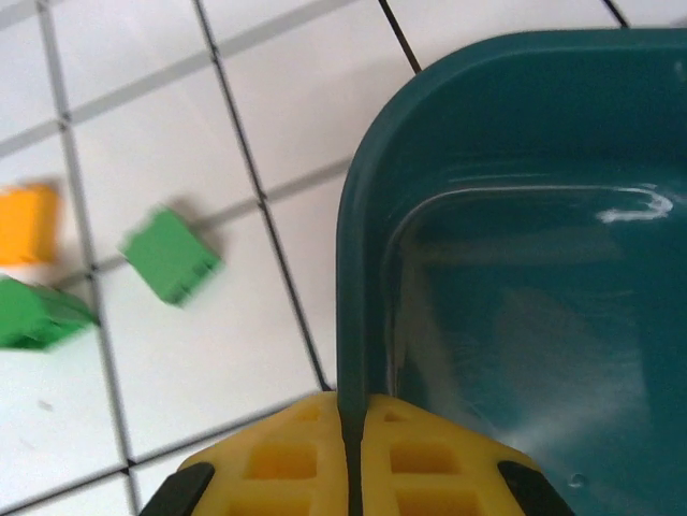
How wide is the green lego near (170, 258) from the gripper's point of view (cm)? Just the number.
Answer: 3.9
What is the Euclidean distance between the orange-yellow brick near (27, 209) and the green lego near (170, 258) (cm)? Just the number.
Answer: 9.2
